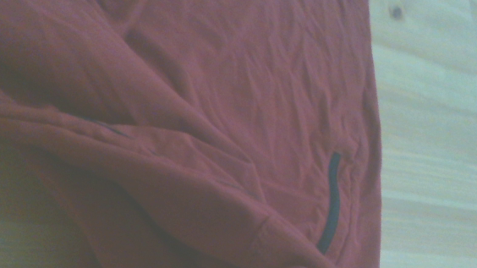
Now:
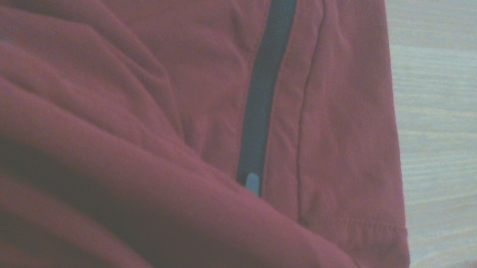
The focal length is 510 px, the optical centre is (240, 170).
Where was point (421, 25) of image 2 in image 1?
[425, 247]
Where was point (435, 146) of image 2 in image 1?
out of view
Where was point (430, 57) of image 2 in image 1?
[429, 265]
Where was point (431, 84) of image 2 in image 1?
out of view
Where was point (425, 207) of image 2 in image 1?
out of view
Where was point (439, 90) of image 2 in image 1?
out of view
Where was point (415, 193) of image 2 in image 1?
out of view
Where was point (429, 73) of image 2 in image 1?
out of view
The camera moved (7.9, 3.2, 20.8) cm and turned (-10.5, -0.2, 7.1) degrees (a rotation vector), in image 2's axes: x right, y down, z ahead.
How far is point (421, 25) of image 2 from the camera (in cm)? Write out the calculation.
In image 1: (425, 247)
Lens distortion: small
Corrected for the turn = (425, 247) rotated by (10.5, 0.2, -7.1) degrees = (428, 130)
Disparity in y = 130 - 25 = 105 px
Pixels from centre = 130 - 170 = -40 px
Depth = (focal length * move down - pixels from centre * move ahead) / disparity = (510 * 3.2 - (-40) * 20.8) / 105 = (1632 - (-832)) / 105 = 2464 / 105 = 23.5 cm
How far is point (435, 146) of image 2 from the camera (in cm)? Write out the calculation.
In image 1: out of view, so can't triangulate
Depth by eye ~ 23.0 cm
